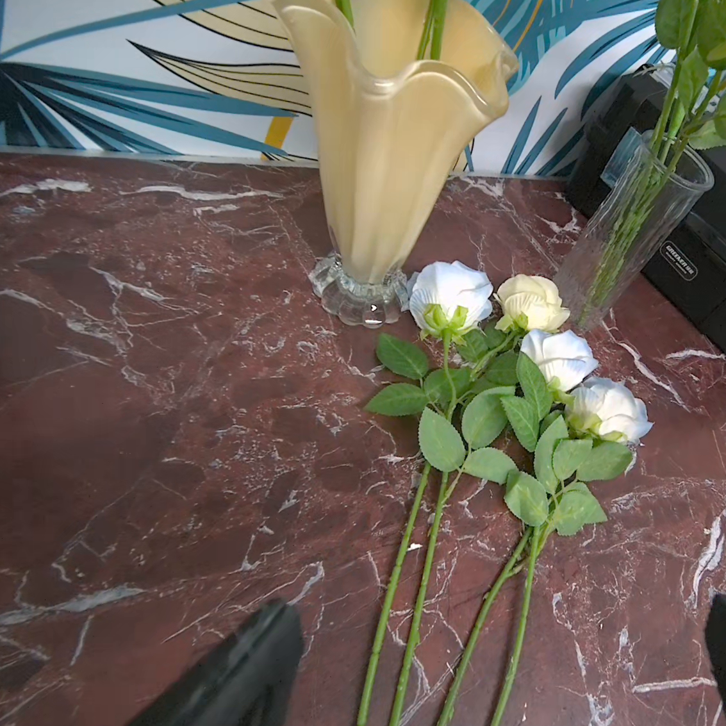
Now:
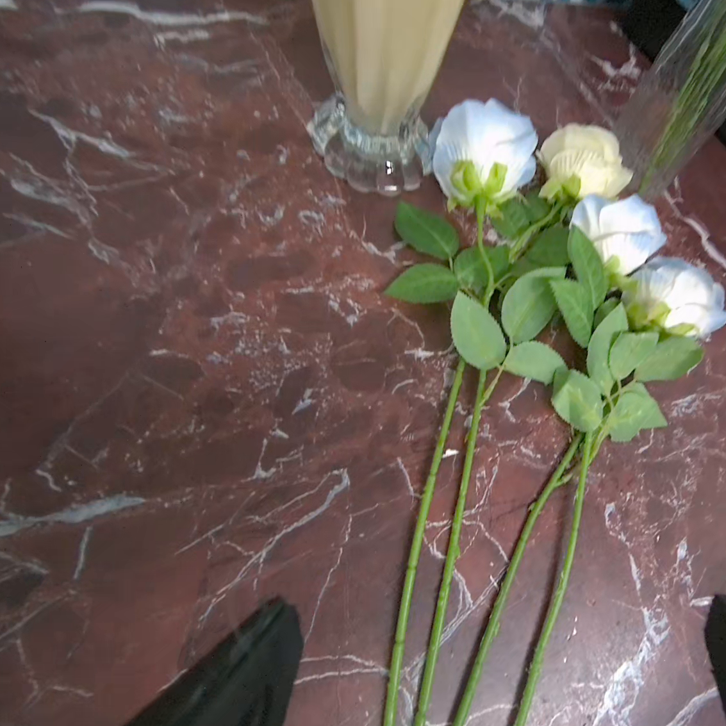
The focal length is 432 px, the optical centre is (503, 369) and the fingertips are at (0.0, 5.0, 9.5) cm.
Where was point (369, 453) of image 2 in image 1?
[343, 547]
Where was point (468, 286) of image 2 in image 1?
[434, 401]
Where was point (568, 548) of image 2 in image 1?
[518, 635]
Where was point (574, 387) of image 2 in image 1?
[523, 486]
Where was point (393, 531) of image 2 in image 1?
[360, 619]
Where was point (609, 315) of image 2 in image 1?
[552, 425]
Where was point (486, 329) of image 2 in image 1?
[448, 437]
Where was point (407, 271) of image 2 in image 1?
[384, 389]
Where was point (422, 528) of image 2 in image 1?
[386, 617]
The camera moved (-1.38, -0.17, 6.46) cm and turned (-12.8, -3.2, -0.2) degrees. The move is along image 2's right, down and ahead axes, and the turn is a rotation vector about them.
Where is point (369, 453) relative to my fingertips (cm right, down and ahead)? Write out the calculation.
Same point in image 1: (343, 547)
Lens distortion: small, but non-square pixels can throw off triangulation
Depth ≈ 26.7 cm
Right of the camera ≈ -8.3 cm
Down from the camera ≈ 4.8 cm
Offset = (right, down, depth) − fingertips = (-8.3, 4.8, 26.7) − (0.0, 5.0, 9.5) = (-8.3, -0.2, 17.2) cm
Between the fingers? no
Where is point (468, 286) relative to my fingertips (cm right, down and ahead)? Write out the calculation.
Same point in image 1: (434, 401)
Lens distortion: small, but non-square pixels can throw off triangulation
Depth ≈ 31.8 cm
Right of the camera ≈ -2.6 cm
Down from the camera ≈ -5.8 cm
Offset = (right, down, depth) − fingertips = (-2.6, -5.8, 31.8) − (0.0, 5.0, 9.5) = (-2.6, -10.8, 22.3) cm
Between the fingers? no
